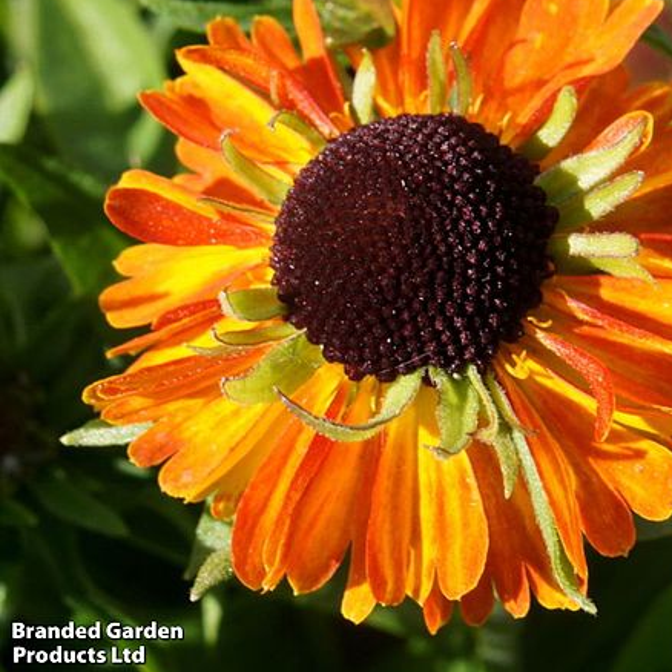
1. Would you mind estimating how wide the flower disc florets located at (413, 247) is? I need it in centimetres. Number only.
2.0
2. Ranking the green leaf located at (86, 59) and the flower disc florets located at (413, 247) by distance from the camera, which comes out farther?
green leaf
3. How far is the green sepal located at (548, 523) from where the picture was taken? I need it in centimetres. Number only.
14.3
